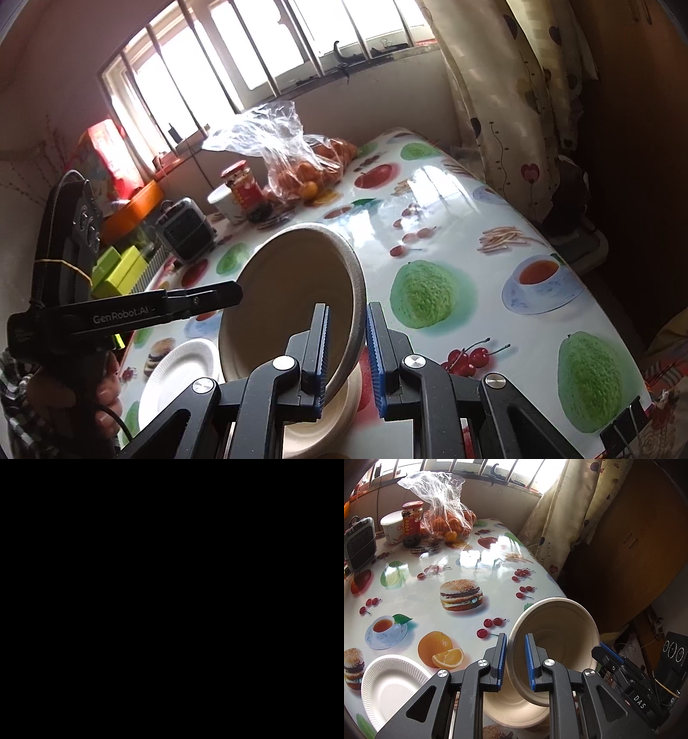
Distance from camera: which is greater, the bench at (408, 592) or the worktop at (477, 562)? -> The worktop
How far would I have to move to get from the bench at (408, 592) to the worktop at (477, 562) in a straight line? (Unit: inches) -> 7.8in
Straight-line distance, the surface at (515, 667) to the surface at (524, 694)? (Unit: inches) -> 1.2in
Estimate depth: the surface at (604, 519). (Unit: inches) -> 25.8in
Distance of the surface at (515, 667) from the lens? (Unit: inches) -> 4.8in
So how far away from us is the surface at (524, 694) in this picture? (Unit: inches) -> 4.3in
